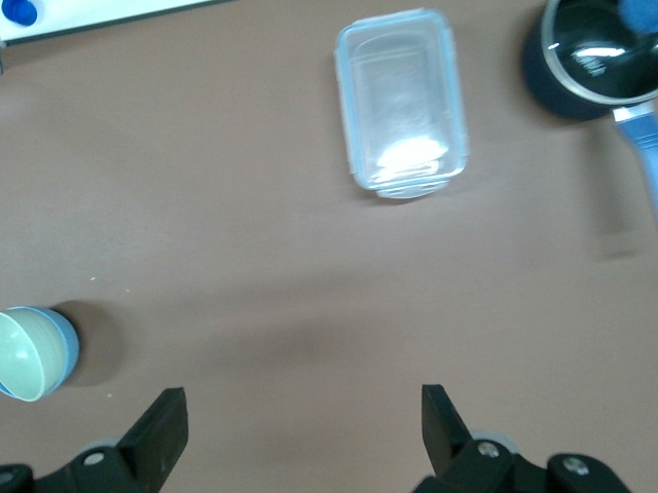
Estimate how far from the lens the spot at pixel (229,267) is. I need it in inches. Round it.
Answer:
Approximately 23 inches.
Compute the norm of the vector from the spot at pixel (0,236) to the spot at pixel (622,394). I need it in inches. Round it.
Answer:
Approximately 37 inches.
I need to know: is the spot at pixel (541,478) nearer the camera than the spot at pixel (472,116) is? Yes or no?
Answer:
Yes.
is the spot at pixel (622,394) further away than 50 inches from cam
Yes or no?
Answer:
No.
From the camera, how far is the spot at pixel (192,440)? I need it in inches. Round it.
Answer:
Approximately 24 inches.
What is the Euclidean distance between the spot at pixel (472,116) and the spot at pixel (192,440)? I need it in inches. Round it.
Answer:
Approximately 24 inches.
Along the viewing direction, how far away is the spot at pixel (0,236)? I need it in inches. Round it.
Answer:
Approximately 24 inches.
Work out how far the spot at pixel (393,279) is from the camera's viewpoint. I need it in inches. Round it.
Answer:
Approximately 22 inches.
